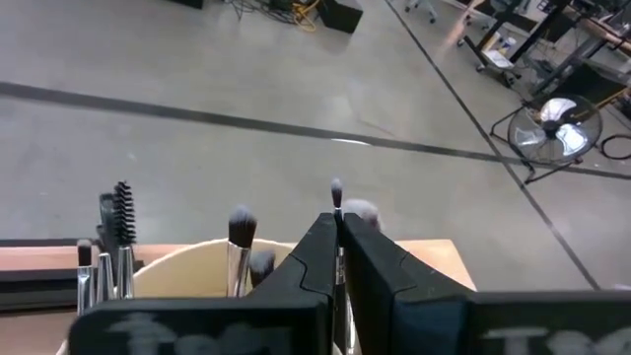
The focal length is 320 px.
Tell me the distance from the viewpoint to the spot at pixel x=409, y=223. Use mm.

Approximately 1619 mm.

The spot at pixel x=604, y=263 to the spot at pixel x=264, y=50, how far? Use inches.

Approximately 101.9 in.

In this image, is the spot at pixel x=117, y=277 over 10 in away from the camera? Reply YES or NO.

NO.

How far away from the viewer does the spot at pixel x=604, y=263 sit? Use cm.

Approximately 202.9 cm.

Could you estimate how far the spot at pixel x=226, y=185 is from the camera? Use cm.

Approximately 134.2 cm.

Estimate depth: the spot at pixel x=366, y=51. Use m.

Approximately 2.700 m.

